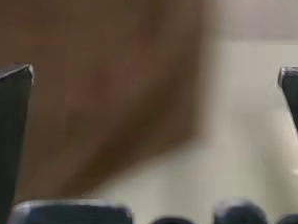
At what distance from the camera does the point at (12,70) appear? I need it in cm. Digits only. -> 9.0
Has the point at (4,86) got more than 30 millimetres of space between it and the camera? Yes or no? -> yes
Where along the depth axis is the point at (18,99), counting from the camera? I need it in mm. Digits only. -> 89
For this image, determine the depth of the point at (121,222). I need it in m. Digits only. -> 0.055
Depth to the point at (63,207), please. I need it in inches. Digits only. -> 2.2
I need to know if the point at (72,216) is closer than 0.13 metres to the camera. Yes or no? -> yes
